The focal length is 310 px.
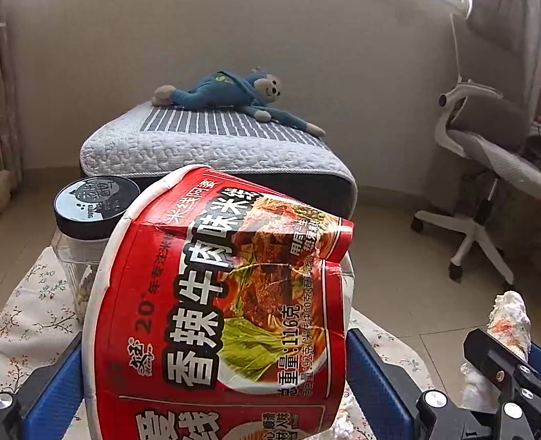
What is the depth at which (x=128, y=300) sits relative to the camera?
8.8cm

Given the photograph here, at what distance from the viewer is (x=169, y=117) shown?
70.9 cm

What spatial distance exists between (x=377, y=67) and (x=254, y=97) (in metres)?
0.609

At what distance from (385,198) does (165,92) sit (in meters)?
1.063

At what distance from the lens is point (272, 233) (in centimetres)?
10.8

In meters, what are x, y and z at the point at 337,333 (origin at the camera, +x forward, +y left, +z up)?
(0.100, -0.024, -0.037)

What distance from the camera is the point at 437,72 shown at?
1136 millimetres

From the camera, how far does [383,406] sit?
77 millimetres

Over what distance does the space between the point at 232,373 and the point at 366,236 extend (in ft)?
3.730

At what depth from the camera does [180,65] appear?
0.986 m

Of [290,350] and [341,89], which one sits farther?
[341,89]

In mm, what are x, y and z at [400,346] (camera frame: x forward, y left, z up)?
(393, -191, -171)

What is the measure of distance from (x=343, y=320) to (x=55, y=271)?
43.2 cm

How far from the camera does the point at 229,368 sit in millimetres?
87

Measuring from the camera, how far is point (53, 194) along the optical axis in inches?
40.42

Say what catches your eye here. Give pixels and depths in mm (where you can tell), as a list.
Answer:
- small crumpled tissue [331, 432]
- crushed red noodle cup [219, 315]: 93 mm

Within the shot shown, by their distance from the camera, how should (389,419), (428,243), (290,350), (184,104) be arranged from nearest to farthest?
(389,419)
(290,350)
(184,104)
(428,243)

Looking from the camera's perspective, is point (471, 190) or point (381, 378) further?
point (471, 190)
